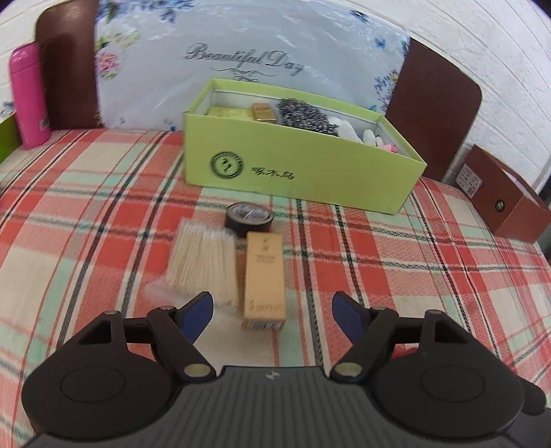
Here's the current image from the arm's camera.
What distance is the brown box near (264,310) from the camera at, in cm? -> 18 centimeters
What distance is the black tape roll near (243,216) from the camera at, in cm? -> 24 centimeters
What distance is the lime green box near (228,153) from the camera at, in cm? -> 25 centimeters
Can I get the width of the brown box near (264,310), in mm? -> 30 millimeters
